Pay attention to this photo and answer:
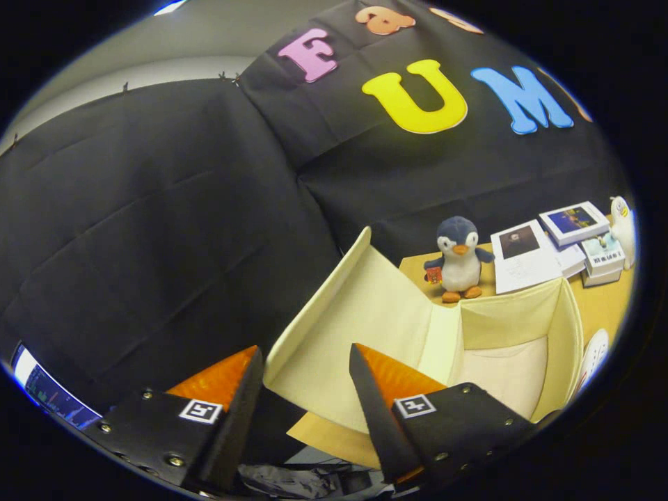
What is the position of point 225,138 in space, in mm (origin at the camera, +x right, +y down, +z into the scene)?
(-392, -498, 695)

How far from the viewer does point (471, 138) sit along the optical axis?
1.894 feet

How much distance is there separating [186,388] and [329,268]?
0.902m

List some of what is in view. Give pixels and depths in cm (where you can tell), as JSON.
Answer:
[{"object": "open cream storage box", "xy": [367, 313]}, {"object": "penguin toy", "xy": [458, 259], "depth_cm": 48.9}]

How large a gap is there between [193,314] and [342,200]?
0.769 m

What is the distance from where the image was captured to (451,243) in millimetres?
477

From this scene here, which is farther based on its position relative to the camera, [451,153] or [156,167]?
[451,153]

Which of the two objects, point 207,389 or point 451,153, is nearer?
point 207,389

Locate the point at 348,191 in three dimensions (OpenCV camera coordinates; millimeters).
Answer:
(68, -284, 937)

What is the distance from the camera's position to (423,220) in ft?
2.791

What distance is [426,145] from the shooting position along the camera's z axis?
2.233 ft

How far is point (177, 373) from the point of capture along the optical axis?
0.451 meters

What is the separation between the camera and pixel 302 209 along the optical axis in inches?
36.23

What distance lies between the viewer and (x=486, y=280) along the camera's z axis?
0.520m

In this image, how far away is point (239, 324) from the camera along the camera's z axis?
0.646 metres

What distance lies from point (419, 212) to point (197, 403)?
0.907 metres

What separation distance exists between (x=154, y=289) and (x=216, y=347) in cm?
27.7

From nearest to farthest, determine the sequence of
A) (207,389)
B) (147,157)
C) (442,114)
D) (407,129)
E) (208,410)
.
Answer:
(208,410) → (207,389) → (147,157) → (442,114) → (407,129)
